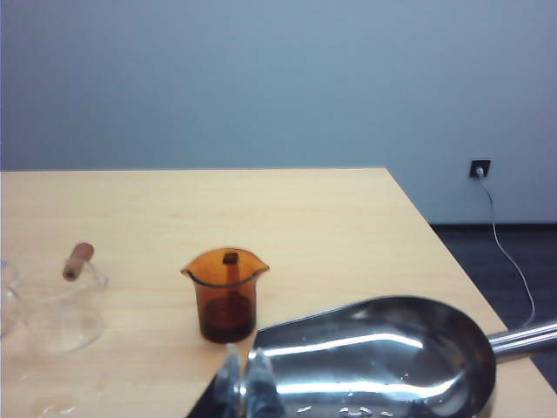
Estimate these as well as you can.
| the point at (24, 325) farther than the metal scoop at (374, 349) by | 6.2cm. |
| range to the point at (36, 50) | 163.4cm. |
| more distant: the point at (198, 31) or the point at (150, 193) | The point at (198, 31). |
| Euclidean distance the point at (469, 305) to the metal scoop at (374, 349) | 14.5cm. |
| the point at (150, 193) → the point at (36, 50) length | 144.1cm. |
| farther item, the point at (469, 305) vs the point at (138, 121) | The point at (138, 121). |
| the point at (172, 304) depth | 37.8cm. |
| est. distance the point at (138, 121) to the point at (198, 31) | 47.9cm. |
